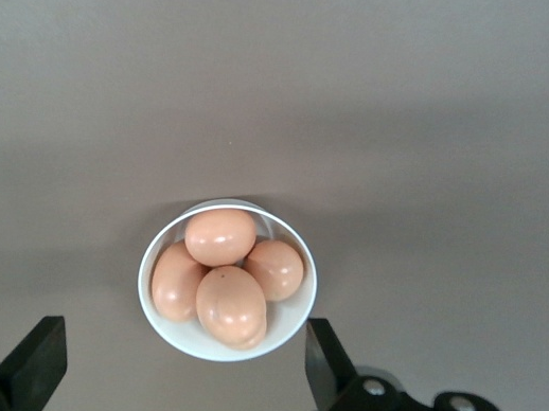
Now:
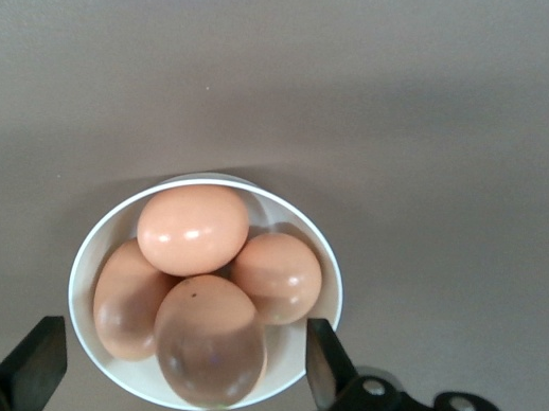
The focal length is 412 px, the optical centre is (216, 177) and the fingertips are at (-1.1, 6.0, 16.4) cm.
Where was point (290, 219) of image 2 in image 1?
[285, 233]
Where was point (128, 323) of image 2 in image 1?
[177, 296]
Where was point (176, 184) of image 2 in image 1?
[211, 208]
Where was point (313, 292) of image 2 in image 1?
[297, 280]
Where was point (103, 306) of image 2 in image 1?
[159, 285]
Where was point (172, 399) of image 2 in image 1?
[204, 349]
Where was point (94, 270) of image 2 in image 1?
[152, 262]
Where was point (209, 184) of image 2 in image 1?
[231, 208]
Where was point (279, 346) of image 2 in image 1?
[274, 316]
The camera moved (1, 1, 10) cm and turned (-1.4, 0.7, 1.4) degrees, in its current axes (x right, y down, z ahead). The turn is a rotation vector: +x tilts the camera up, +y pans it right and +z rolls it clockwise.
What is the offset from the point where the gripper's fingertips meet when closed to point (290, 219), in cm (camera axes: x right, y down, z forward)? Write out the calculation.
Same point in image 1: (285, 233)
Lens distortion: small, but the point shifts too little to triangulate reliably
Depth ≈ 19.6 cm
Right of the camera = (x − centre x) × depth / focal length = (290 − 216) × 19.6 / 412 = 3.5 cm
Down from the camera = (y − centre y) × depth / focal length = (219 − 177) × 19.6 / 412 = 2.0 cm
From the fingertips = (right, down, depth) − fingertips = (3.5, 2.0, 19.6) − (-1.1, 6.0, 16.4) = (4.6, -4.0, 3.2) cm
If I closed now, would that point be between the fingertips? no
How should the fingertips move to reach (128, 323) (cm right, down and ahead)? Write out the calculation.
Same point in image 1: (177, 296)
Lens distortion: small
Without the rotation = (177, 296) rotated by (1.4, -0.7, -1.4) degrees = (175, 286)
Parallax in x = 175 − 128 = 47 px
Pixels from centre = 175 − 216 = -41 px
Depth = (focal length × move right − pixels from centre × move ahead) / parallax = (412 × 1 − (-41) × 10) / 47 = (412 − (-410)) / 47 = 822 / 47 = 17.5 cm
Right of the camera = (x − centre x) × depth / focal length = (128 − 216) × 17.5 / 412 = -3.7 cm
Down from the camera = (y − centre y) × depth / focal length = (323 − 177) × 17.5 / 412 = 6.2 cm
From the fingertips = (right, down, depth) − fingertips = (-3.7, 6.2, 17.5) − (-1.1, 6.0, 16.4) = (-2.6, 0.2, 1.1) cm
If I closed now, would that point be between the fingertips? maybe
